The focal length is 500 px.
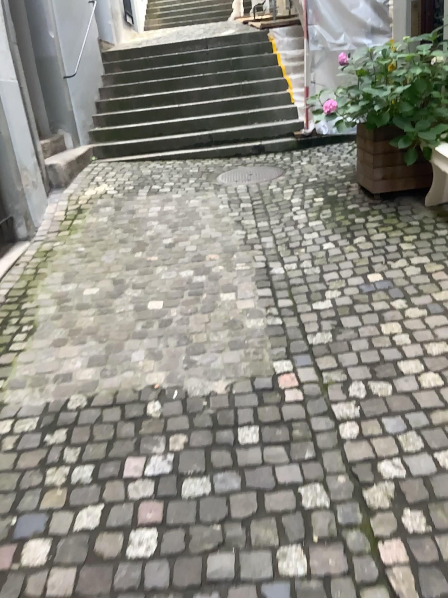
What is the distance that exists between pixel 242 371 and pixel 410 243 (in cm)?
154

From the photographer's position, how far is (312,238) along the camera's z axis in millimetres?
3504

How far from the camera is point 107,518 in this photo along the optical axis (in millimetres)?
1647

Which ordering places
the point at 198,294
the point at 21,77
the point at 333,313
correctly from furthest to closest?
the point at 21,77 > the point at 198,294 > the point at 333,313

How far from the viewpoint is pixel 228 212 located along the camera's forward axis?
4207mm

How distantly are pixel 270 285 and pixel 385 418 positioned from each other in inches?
48.9

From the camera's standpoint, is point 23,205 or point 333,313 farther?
point 23,205

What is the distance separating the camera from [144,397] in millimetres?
2186

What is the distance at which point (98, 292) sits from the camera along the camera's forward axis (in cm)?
313

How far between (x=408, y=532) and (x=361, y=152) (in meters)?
2.91

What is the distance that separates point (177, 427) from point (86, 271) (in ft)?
5.79

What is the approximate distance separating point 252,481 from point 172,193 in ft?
11.5

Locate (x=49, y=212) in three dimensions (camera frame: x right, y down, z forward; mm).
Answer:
(-1605, -736, 4621)

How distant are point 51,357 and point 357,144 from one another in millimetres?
2683

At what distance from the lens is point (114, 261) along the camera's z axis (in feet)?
11.6

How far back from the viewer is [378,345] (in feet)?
7.64

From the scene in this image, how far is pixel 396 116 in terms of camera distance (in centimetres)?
338

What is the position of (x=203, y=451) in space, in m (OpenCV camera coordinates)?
(-0.07, 0.59, 1.88)

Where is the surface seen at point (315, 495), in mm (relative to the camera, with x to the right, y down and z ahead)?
(308, 677, 1675)

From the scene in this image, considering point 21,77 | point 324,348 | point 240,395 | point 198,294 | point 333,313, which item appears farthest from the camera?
point 21,77

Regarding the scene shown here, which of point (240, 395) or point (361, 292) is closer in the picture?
point (240, 395)

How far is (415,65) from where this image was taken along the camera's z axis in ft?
11.4

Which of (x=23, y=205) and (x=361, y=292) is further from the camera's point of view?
(x=23, y=205)
